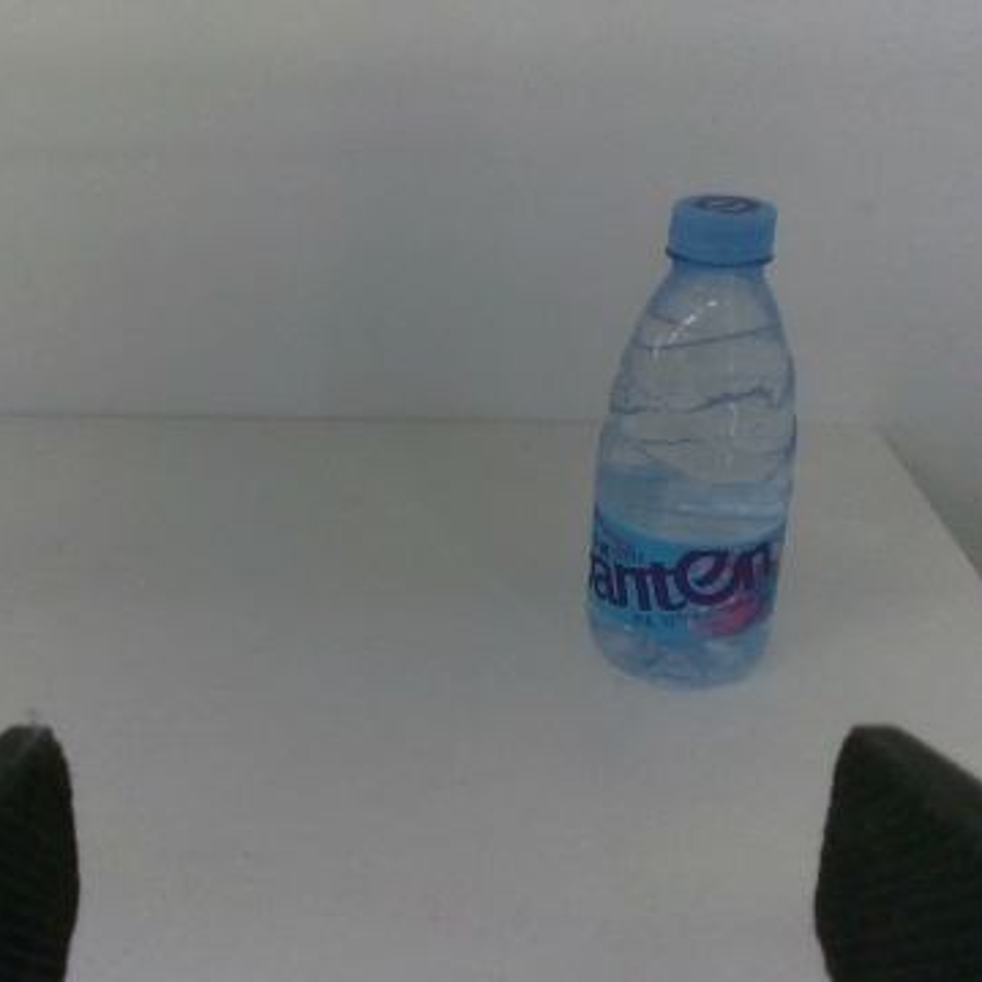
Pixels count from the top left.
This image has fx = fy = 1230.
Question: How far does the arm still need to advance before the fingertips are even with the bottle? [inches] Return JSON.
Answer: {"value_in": 11.2}

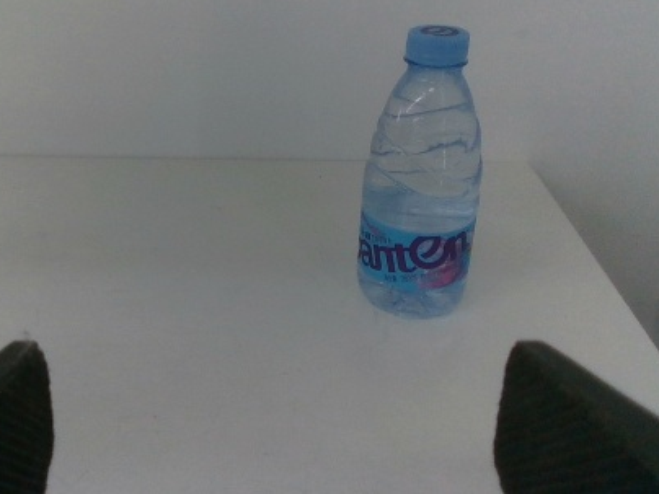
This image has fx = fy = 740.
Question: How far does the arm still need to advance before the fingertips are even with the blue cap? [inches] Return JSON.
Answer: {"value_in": 11.1}

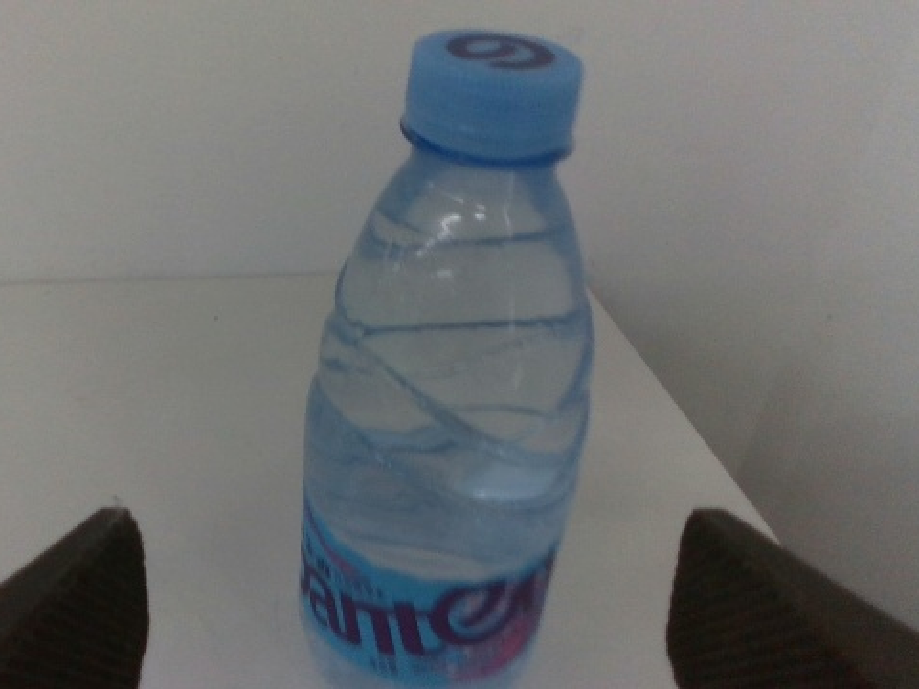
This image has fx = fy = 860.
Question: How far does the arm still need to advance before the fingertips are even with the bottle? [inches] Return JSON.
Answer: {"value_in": 2.4}

